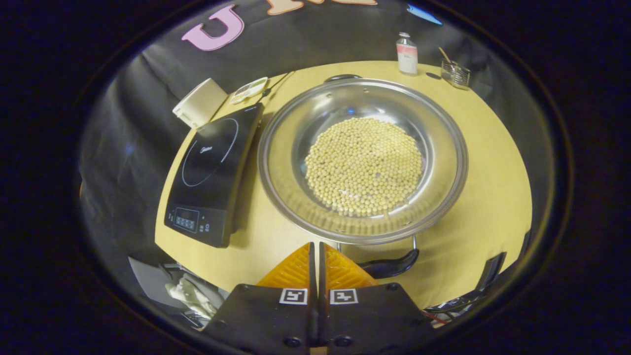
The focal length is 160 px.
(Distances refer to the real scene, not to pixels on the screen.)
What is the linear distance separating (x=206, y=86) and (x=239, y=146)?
506mm

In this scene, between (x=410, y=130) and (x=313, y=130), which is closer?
(x=410, y=130)

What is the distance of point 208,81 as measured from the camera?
419 mm

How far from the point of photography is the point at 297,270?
9.4 cm

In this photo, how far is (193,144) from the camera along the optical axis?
13.91 inches

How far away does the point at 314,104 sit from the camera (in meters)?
0.255

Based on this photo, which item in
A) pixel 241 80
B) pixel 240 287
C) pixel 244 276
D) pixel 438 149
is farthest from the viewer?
pixel 241 80

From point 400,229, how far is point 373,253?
65 mm

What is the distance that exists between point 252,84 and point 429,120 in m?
0.662

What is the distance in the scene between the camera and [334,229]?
172mm

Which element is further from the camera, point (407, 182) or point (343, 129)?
point (343, 129)

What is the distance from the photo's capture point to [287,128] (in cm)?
25.1

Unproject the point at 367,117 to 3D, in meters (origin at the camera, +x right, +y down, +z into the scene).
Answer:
(0.095, -0.136, 0.265)

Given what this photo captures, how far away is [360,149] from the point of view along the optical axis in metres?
0.247

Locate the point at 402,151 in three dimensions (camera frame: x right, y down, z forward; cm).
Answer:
(13.7, -5.5, 22.4)

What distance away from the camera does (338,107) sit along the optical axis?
0.266 metres

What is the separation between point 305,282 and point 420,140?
0.264 meters

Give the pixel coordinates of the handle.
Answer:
(392, 266)
